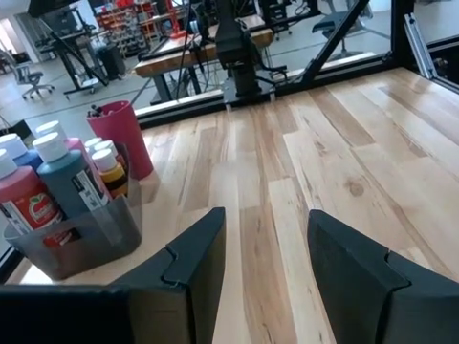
1. The grey bin @ (84,234): does the gripper go up or down in its camera picture to point straight at it?
1: down 2: up
1
2. If the gripper moves 36 cm in the direction it points, is it still short of the grey bin @ (84,234), or not?
1: Yes 2: No
2
3. Quick one: lateral offset from the jaws to the grey bin @ (84,234)?
1: 19.1 cm right 2: 19.1 cm left
2
